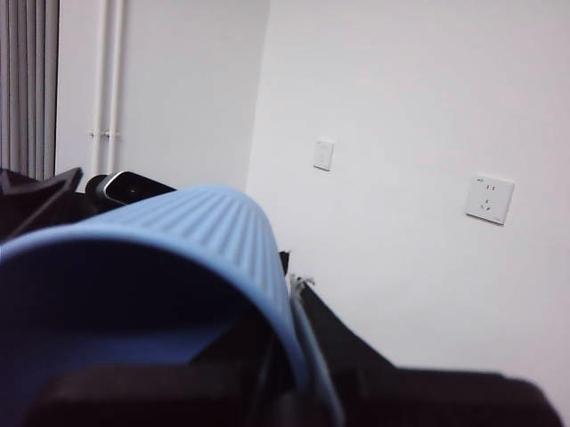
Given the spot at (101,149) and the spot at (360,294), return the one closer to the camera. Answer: the spot at (360,294)
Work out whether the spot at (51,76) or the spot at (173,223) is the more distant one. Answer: the spot at (51,76)
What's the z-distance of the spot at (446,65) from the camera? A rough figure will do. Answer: about 859 mm
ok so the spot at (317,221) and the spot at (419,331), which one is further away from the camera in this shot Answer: the spot at (317,221)
